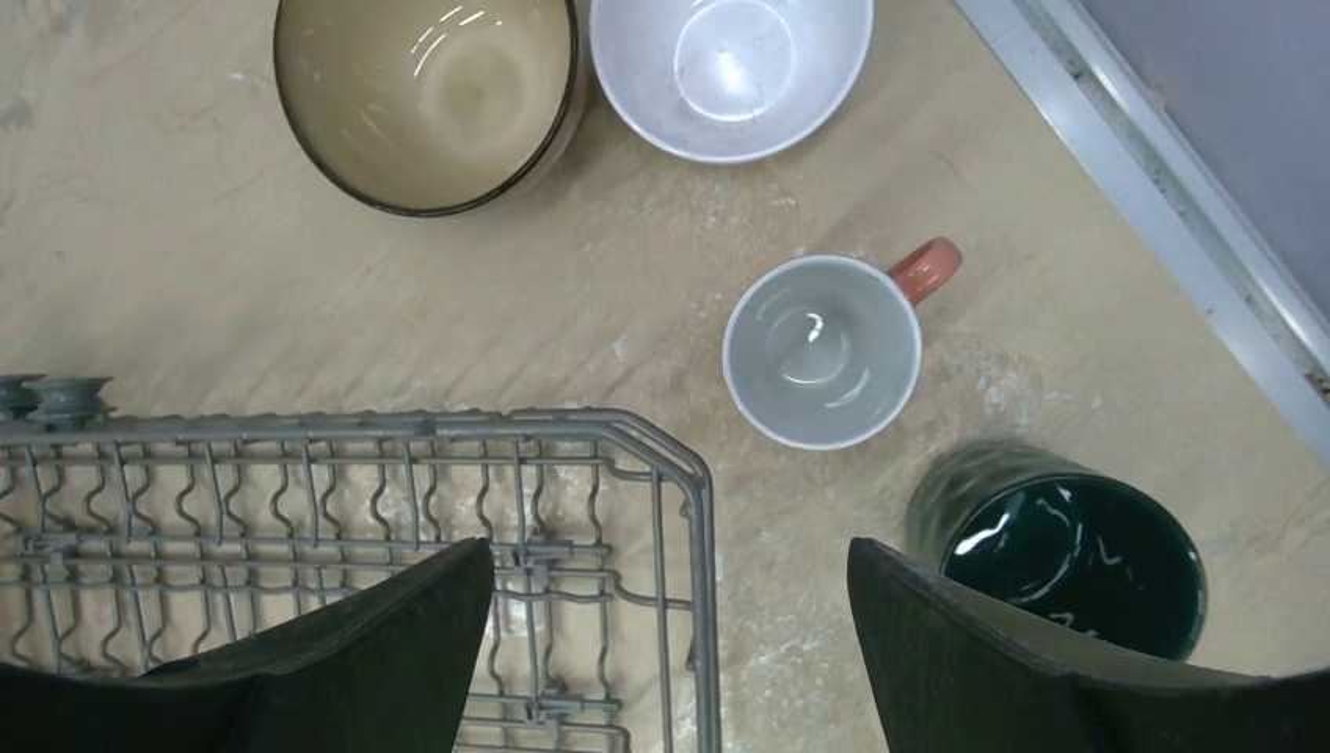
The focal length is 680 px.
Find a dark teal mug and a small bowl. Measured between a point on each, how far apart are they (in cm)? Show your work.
Dark teal mug: pixel (1032, 529), depth: about 29.7 cm
Small bowl: pixel (726, 74), depth: about 30.6 cm
Offset across the image: about 24.4 cm
Depth offset = 30.6 - 29.7 = 0.9 cm
Straight-line distance = sqrt(offset across the image^2 + depth offset^2) = sqrt(24.4^2 + 0.9^2) = 24.4 cm
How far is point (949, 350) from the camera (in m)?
0.315
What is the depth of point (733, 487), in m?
0.334
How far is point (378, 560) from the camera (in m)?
0.361
